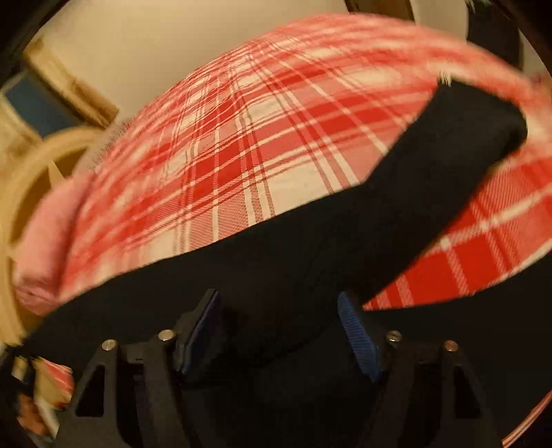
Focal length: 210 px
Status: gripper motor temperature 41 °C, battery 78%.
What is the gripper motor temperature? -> 41 °C
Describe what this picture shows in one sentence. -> A long piece of black cloth is stretched across a red and white plaid cover, with dark gripper fingers at the bottom of the view.
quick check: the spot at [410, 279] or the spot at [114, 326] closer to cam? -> the spot at [410, 279]
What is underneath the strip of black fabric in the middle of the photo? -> The red and white plaid cover.
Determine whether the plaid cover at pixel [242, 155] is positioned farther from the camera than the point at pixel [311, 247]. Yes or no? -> yes
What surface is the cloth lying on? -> It is lying on a surface with a red and white plaid cover, which looks like a bed.
